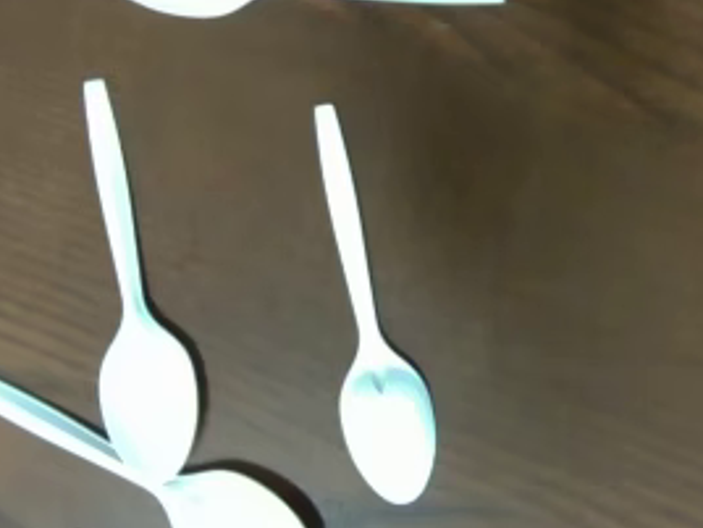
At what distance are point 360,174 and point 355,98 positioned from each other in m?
0.034

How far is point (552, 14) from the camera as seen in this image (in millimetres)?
375

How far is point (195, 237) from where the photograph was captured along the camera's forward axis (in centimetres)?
36.7

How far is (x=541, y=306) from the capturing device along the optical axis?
357 mm

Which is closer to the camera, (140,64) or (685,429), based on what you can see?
(685,429)

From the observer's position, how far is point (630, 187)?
0.363 meters

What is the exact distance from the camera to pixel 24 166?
0.374 metres

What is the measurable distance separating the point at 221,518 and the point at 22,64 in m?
0.207

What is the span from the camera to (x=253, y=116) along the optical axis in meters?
0.373

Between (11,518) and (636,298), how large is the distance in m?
0.270

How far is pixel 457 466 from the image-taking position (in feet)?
1.145

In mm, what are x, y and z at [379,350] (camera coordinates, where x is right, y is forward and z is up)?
(13, 354, -36)

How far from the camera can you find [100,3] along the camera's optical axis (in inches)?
15.08

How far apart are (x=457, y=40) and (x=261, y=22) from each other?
0.280ft

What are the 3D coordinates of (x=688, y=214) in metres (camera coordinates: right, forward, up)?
(0.149, 0.360, 0.022)

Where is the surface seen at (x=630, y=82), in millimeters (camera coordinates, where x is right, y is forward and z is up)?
(125, 369, 81)

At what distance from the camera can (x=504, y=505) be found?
0.346 metres

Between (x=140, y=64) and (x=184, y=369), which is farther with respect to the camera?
(x=140, y=64)

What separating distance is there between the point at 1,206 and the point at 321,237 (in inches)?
5.17

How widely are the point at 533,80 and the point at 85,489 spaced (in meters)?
0.253
